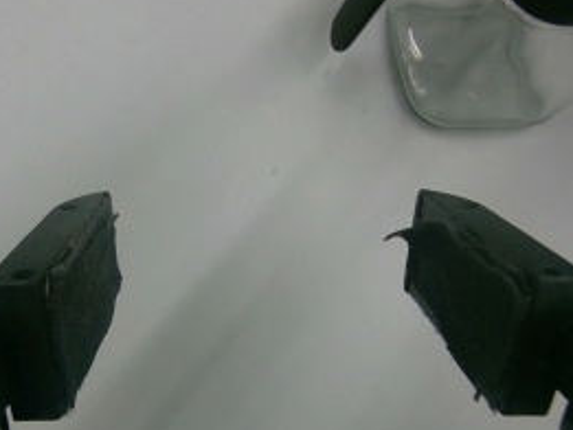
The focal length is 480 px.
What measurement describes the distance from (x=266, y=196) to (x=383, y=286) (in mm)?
57

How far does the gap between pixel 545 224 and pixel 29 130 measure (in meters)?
0.215

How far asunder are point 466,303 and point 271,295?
0.097 metres

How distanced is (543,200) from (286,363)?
134mm

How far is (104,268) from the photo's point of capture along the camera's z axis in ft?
0.304

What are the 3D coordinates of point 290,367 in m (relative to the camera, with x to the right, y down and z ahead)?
(0.001, 0.055, 0.170)

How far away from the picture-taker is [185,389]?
15.9cm

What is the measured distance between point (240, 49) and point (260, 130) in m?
0.040

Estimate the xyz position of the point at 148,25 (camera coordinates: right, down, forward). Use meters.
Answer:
(-0.060, -0.082, 0.204)

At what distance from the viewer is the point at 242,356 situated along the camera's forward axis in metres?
0.167

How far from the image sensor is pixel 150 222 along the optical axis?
0.176 metres

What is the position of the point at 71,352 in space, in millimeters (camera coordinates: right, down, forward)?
(-35, 23, 74)

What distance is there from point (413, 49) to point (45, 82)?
16.4 cm

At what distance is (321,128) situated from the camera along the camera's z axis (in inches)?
8.13

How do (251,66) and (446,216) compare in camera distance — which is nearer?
(446,216)

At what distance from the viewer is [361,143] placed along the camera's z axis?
8.20 inches

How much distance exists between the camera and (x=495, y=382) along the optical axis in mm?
81

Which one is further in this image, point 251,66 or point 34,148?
point 251,66

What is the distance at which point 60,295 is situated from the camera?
0.070m

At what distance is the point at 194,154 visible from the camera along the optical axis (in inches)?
7.44

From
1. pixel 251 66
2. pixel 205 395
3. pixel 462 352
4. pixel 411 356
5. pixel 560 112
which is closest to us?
pixel 462 352

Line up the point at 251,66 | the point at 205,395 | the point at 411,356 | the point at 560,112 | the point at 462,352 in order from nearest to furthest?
the point at 462,352 < the point at 205,395 < the point at 411,356 < the point at 251,66 < the point at 560,112
